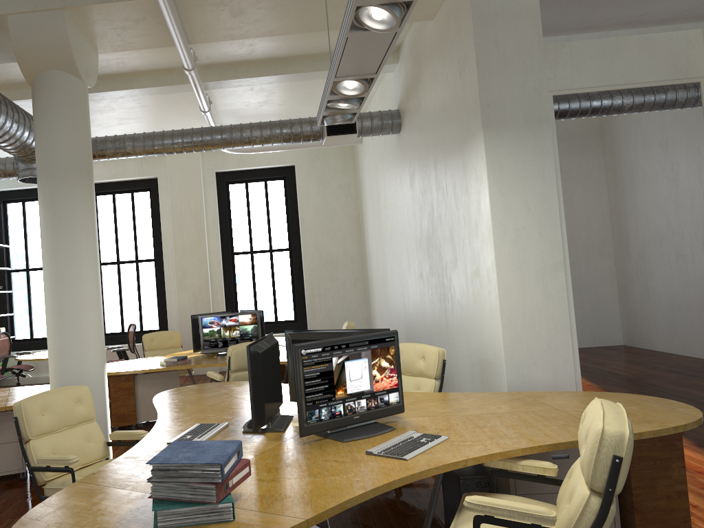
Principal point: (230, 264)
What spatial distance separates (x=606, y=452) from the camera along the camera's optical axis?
230 centimetres

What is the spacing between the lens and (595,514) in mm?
2320

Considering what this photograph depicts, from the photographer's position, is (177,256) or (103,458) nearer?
(103,458)

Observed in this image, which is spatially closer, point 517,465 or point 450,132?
point 517,465

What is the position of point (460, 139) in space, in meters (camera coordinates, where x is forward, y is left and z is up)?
(5.55, -2.09, 1.13)

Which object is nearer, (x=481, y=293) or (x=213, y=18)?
(x=481, y=293)

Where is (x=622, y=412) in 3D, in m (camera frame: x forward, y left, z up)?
(2.50, -1.61, -0.61)

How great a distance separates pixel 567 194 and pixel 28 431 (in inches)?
440

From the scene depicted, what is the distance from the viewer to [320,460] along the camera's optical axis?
3.02 m

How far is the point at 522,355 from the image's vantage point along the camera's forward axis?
4.90m

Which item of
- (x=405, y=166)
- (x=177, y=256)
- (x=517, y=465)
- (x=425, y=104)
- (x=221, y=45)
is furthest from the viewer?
(x=177, y=256)

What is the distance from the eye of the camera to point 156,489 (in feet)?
7.94

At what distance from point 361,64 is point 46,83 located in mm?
3135

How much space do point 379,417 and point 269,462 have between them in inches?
34.8

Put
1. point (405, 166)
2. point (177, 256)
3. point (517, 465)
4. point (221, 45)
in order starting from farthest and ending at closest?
point (177, 256) > point (405, 166) > point (221, 45) > point (517, 465)

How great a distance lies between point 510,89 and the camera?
497 centimetres

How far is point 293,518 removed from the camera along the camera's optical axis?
231cm

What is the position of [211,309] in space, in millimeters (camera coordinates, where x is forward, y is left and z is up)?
(11774, 363, -870)

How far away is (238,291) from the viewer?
19.4 m

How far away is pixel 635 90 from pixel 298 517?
7840 mm

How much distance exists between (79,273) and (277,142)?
3.60 meters

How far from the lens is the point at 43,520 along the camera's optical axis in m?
2.49

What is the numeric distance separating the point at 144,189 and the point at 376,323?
5.32 m
